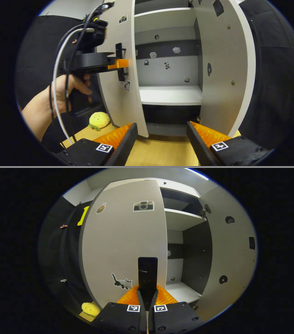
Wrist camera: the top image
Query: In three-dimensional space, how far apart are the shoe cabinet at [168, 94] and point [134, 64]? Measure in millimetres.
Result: 288 mm
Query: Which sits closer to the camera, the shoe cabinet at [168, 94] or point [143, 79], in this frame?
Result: the shoe cabinet at [168, 94]
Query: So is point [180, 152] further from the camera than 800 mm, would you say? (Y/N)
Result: N
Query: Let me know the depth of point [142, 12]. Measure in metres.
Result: 0.553 m
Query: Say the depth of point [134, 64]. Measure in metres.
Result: 0.318 m
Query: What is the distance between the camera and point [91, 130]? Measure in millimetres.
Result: 627 mm
